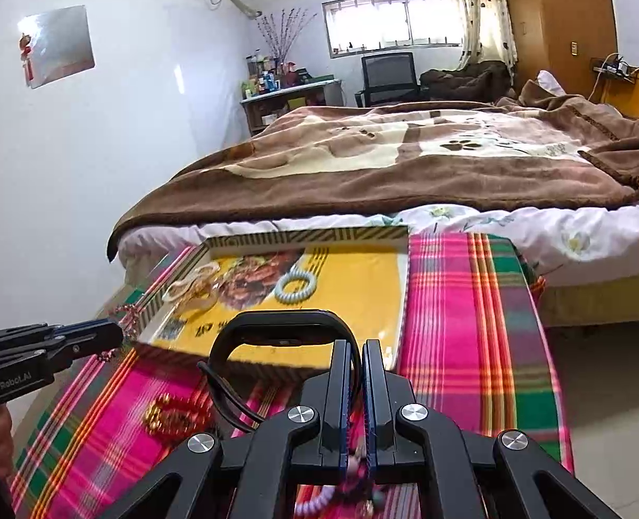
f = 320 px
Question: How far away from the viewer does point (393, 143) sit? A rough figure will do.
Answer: 105 cm

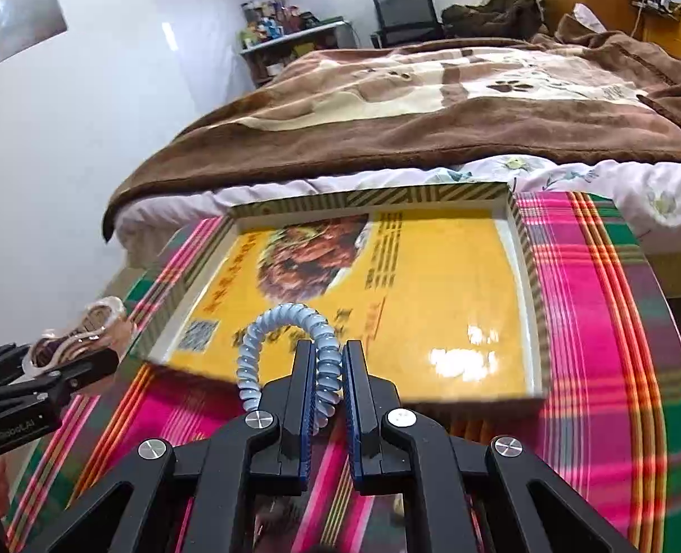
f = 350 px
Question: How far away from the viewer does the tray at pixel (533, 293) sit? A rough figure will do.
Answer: 22 cm

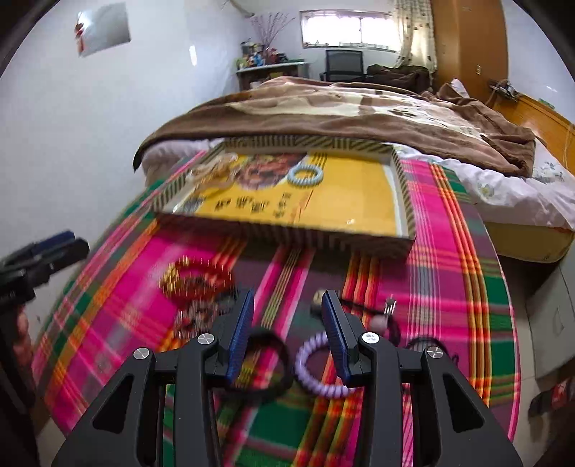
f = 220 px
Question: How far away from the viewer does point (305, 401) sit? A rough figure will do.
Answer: 13 cm

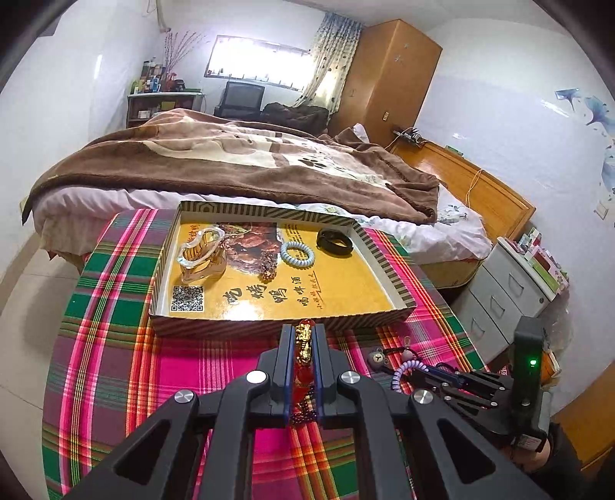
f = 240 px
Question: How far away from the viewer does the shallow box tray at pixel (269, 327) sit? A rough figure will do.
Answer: 23 cm

